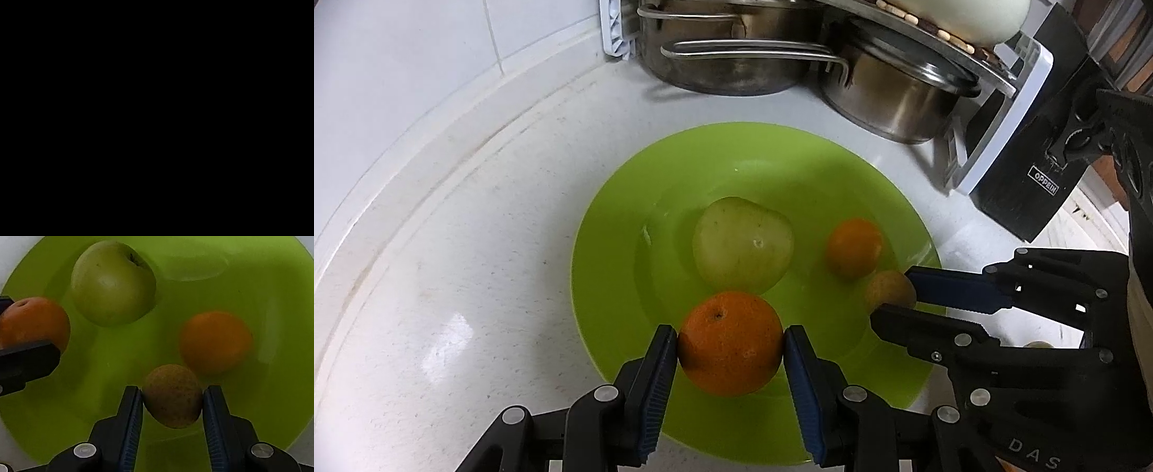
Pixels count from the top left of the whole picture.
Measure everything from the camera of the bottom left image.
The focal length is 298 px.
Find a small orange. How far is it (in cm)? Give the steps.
Position in the image: (214, 342)
Edges: (182, 359), (246, 325)
Apparent size = √((246 - 182)² + (359 - 325)²) = 72 px
Actual size ≈ 3.7 cm
Distance from the camera = focal length × actual size / apparent size = 298 × 3.7 / 72 = 15.3 cm
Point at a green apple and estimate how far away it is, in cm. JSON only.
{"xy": [113, 286], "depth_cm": 15.1}
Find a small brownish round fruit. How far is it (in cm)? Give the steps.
Position in the image: (173, 392)
Edges: (166, 364), (180, 428)
Apparent size = √((180 - 166)² + (428 - 364)²) = 66 px
Actual size ≈ 2.7 cm
Distance from the camera = focal length × actual size / apparent size = 298 × 2.7 / 66 = 12.2 cm
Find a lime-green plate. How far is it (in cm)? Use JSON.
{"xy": [289, 272], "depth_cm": 18.0}
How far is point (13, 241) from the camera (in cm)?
25.0
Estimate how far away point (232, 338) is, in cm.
14.2
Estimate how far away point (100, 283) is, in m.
0.15
